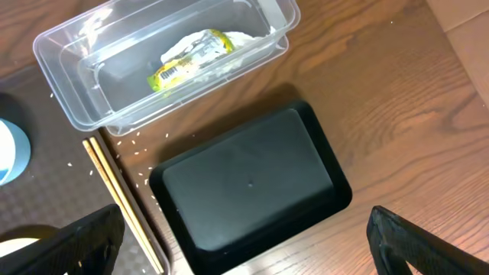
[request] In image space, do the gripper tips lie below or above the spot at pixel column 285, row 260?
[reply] above
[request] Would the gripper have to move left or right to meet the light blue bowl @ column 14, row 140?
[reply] left
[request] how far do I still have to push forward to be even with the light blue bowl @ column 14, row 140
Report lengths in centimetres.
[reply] 23.7 centimetres
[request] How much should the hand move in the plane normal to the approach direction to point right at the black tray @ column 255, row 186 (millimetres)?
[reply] right: 20 millimetres, down: 171 millimetres
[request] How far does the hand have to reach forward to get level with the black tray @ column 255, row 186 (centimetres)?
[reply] 26.3 centimetres
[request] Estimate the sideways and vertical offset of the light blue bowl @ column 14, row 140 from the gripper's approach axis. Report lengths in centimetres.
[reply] left: 32.3 centimetres, down: 7.8 centimetres
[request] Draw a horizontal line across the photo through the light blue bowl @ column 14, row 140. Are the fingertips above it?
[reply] no
